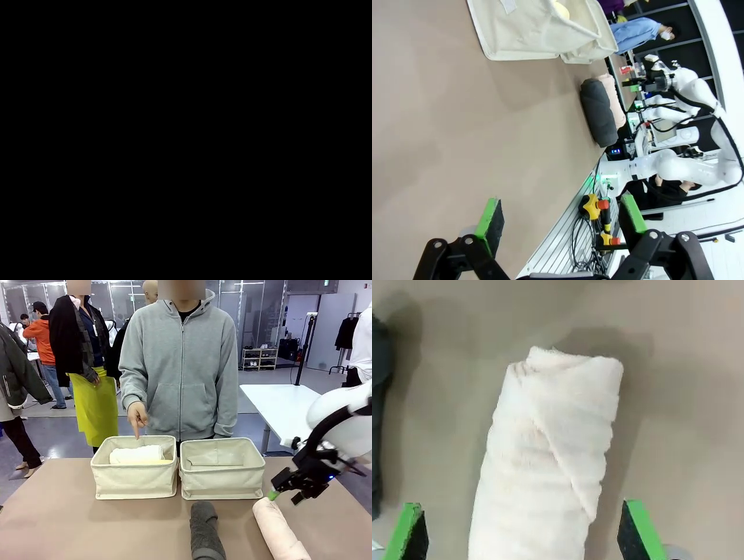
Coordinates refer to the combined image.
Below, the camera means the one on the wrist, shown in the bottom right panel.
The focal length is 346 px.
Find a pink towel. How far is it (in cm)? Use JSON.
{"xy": [542, 514], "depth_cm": 19.3}
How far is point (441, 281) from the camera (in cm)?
27.0
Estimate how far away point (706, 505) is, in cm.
21.1
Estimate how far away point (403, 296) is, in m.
0.289
